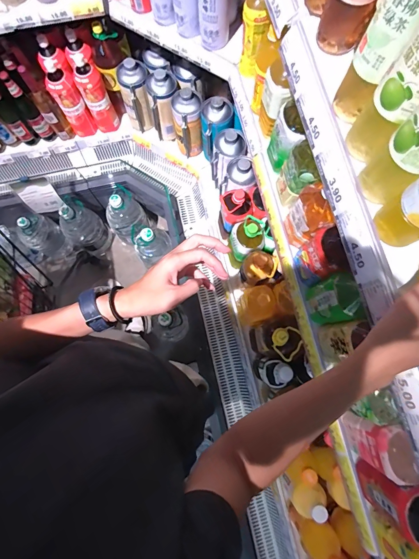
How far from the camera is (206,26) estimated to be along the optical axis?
2.611ft

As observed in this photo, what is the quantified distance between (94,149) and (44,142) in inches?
7.77

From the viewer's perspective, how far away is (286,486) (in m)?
0.91

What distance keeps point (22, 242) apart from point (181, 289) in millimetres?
1367

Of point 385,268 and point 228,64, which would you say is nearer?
point 385,268

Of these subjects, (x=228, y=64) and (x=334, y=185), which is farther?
(x=228, y=64)

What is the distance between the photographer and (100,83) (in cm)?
108.5

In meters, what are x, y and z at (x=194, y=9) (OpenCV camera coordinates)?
(-0.038, -0.694, 0.782)

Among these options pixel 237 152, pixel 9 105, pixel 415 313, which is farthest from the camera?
pixel 9 105

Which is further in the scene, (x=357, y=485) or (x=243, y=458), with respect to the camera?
(x=357, y=485)

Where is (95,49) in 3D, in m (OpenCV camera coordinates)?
(-0.394, -0.796, 1.051)

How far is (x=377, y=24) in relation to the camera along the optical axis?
12.33 inches

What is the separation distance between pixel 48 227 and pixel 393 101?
146.4cm

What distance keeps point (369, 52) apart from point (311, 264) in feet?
1.18

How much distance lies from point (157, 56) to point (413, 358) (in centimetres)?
122.4

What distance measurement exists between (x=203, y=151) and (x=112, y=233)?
0.70 metres

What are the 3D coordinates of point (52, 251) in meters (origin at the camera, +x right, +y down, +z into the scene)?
(-0.815, -0.146, 1.572)

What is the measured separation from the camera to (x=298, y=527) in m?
0.88

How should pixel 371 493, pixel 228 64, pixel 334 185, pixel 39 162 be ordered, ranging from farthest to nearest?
pixel 39 162
pixel 228 64
pixel 371 493
pixel 334 185

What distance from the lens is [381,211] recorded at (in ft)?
1.27

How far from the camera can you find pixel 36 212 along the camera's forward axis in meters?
1.36

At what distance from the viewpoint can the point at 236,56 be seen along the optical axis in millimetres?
875

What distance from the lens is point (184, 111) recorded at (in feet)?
3.44
